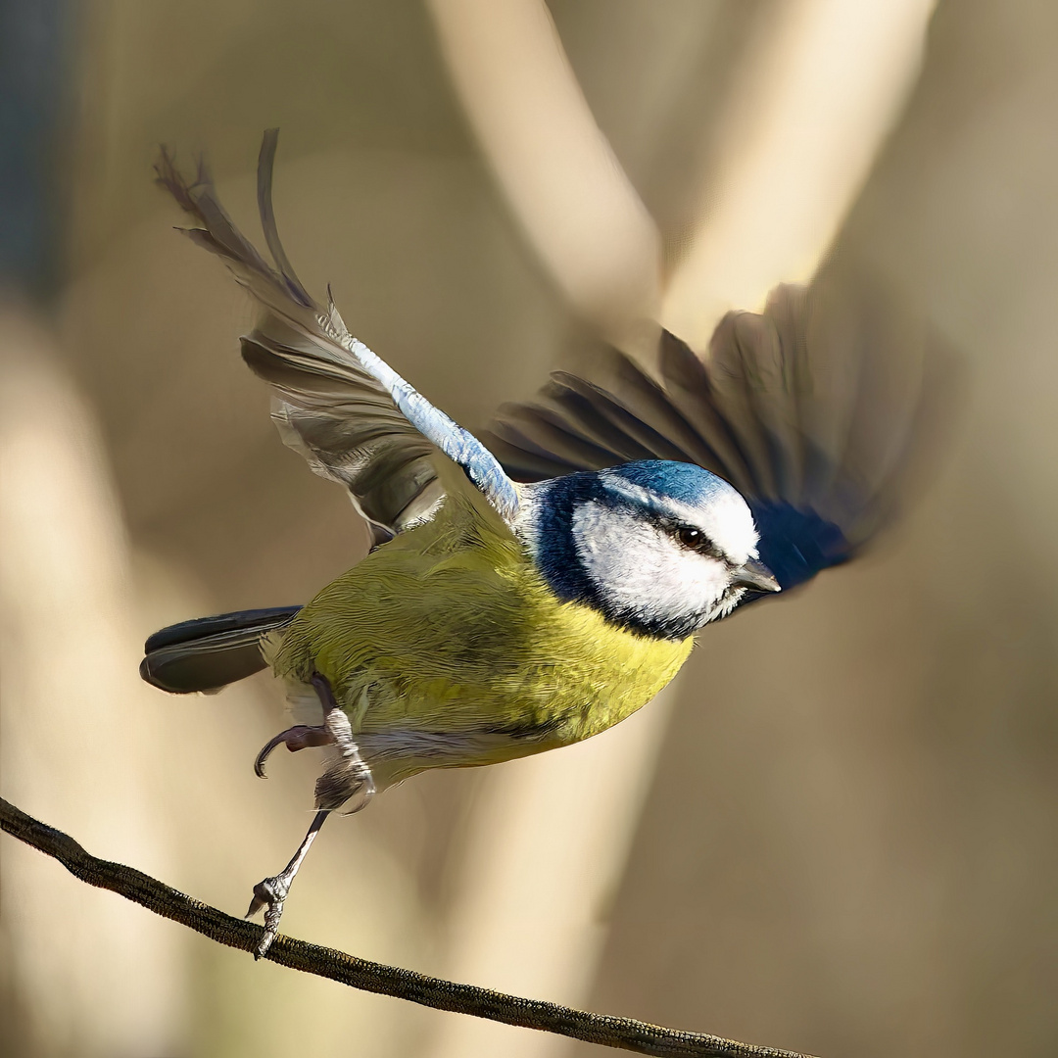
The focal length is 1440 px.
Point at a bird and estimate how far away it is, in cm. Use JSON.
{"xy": [533, 523], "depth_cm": 16.8}
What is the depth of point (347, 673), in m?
0.180
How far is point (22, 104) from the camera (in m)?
0.251
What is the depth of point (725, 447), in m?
0.215
